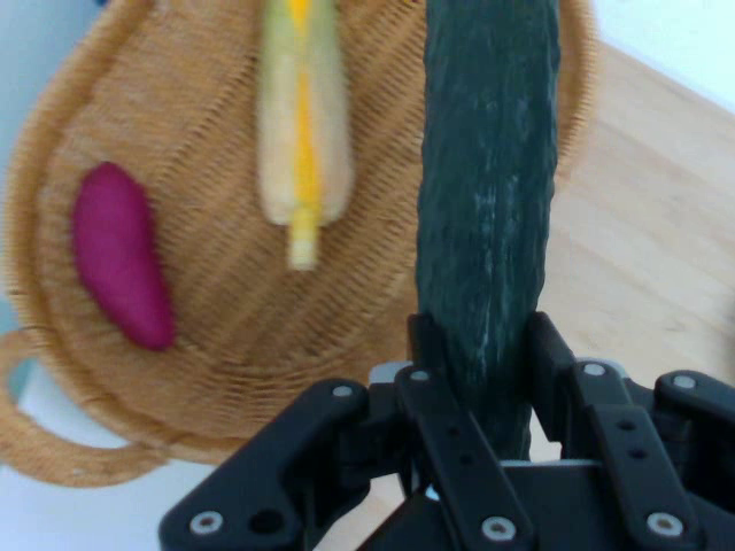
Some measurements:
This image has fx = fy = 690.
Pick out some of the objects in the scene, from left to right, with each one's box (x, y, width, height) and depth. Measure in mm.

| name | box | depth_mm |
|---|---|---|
| wicker basket | [0, 0, 596, 487] | 443 |
| purple sweet potato | [74, 163, 101, 187] | 404 |
| yellow corn cob | [258, 0, 95, 270] | 385 |

